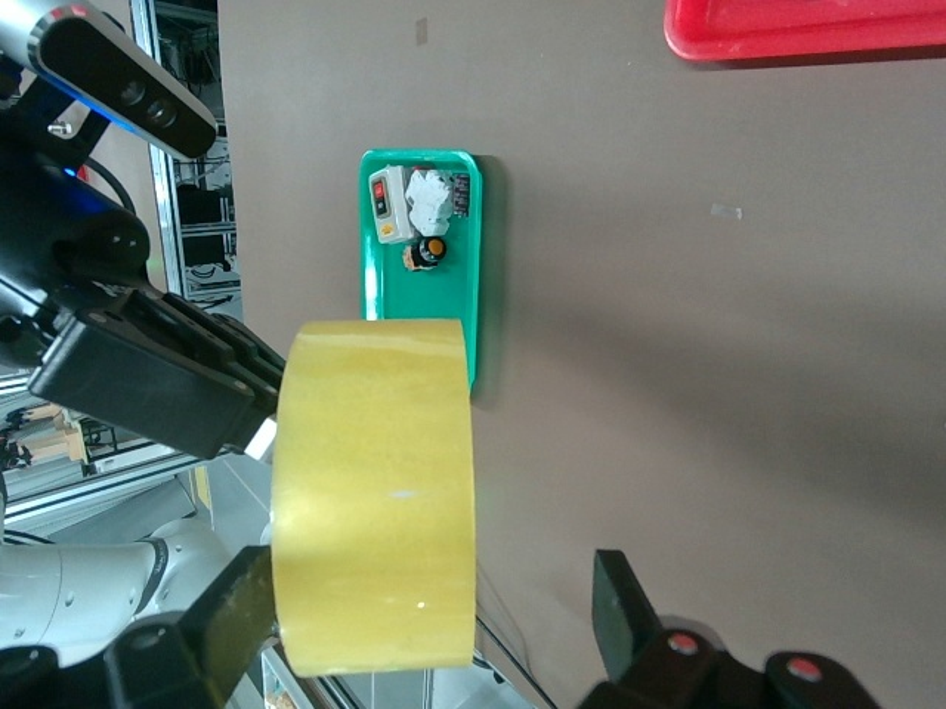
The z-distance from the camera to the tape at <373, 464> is 5.8in.
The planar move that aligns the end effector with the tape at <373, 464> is 0.6in to the left and 1.3in up.
